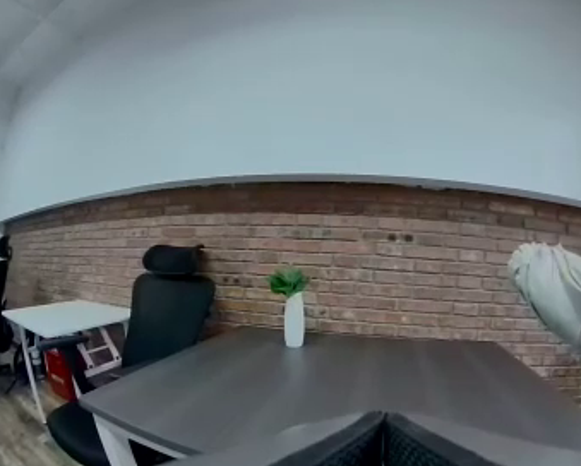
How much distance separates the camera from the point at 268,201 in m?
1.282

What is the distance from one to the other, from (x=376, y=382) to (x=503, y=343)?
73.7 centimetres

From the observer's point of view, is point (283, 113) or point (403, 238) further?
point (283, 113)

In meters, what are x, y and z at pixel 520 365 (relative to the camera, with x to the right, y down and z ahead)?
(0.744, 0.430, 0.554)

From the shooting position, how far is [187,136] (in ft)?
4.394

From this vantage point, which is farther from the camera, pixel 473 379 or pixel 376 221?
pixel 376 221

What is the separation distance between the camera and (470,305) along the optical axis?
88.9 centimetres

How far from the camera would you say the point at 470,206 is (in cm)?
95.0

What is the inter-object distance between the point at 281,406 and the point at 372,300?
0.670 m

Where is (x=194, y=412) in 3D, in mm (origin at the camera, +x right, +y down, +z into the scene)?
(-230, 363, 490)

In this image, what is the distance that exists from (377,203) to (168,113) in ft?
3.933

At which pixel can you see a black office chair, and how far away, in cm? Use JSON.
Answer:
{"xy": [167, 309], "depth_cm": 121.9}

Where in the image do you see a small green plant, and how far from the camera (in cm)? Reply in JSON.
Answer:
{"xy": [293, 314], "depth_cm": 92.8}

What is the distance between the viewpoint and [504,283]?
33.27 inches

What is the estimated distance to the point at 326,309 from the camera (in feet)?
3.664

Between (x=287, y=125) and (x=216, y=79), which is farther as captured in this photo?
(x=216, y=79)

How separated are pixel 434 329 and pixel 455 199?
1.944ft

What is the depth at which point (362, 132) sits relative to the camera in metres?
1.022

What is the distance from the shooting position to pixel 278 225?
1.247m

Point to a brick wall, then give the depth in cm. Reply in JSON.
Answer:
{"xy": [396, 276], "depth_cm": 102.5}
